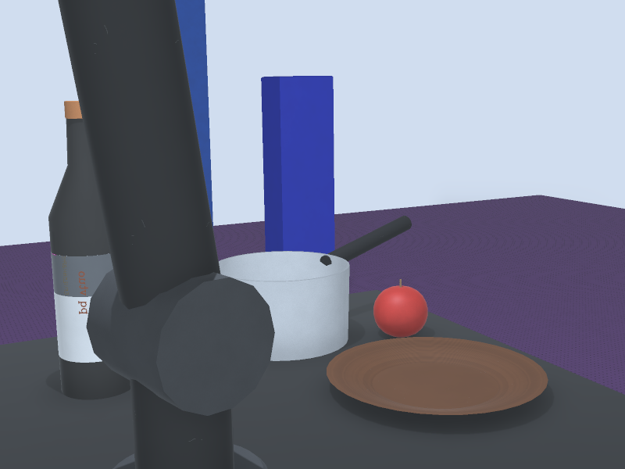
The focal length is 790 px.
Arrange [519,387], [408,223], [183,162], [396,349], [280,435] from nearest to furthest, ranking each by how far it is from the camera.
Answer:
[183,162] → [280,435] → [519,387] → [396,349] → [408,223]

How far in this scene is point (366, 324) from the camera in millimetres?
1052

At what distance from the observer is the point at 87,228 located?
0.779 meters

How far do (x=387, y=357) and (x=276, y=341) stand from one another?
12.9 centimetres

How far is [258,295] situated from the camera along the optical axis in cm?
53.7

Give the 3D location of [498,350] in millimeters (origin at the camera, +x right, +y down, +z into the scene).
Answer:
(209, 131, 892)

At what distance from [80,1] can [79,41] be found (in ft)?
0.078

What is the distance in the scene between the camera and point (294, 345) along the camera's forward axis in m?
0.916

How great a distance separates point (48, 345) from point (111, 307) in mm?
488

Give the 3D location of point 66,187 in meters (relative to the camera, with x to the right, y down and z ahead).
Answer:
(-0.245, -0.047, 0.788)

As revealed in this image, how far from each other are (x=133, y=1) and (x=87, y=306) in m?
0.405

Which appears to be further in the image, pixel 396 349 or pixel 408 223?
pixel 408 223

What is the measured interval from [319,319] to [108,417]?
26.9cm

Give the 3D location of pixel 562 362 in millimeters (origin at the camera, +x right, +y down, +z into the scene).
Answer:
(883, 452, 2801)

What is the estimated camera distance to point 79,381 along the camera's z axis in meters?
0.808

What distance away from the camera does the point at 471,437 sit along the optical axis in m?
0.713

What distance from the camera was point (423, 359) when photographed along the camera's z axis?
89.8 cm

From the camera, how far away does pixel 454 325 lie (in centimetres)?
104.3

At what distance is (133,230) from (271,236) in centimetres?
230.8

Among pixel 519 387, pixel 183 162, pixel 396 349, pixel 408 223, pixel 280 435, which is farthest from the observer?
pixel 408 223

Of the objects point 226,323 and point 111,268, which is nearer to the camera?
point 226,323

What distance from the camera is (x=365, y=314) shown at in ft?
3.604
